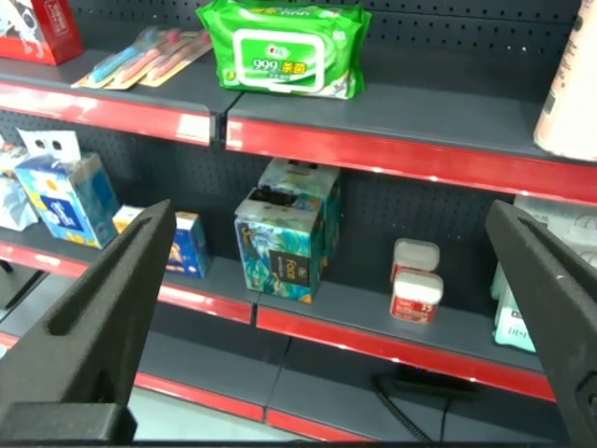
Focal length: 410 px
Prompt: Work out whether point (569, 181) or point (210, 116) is the more distant one. Answer in JSON.
Response: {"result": "point (210, 116)"}

Prompt: Which one's further back, point (531, 179) or point (10, 126)? Answer in JSON.
Response: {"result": "point (10, 126)"}

Prompt: Point (450, 171) and point (569, 181): distance, in cm? Answer in JSON.
Response: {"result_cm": 12.1}

Prompt: Not the pixel distance, the real one: how far is point (10, 126) from point (531, 179), in cm? Answer in JSON.
Response: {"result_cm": 123.5}

Prompt: How much distance separates the camera from point (361, 26), in cm? Answer in JSON.
Response: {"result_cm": 47.7}

Prompt: Check if point (450, 171) is closer to camera than point (462, 196). Answer in JSON.
Response: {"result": true}

Prompt: Find the distance between point (361, 26) and point (210, 116). Answer in cm. Answer in JSON.
Response: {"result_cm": 21.0}

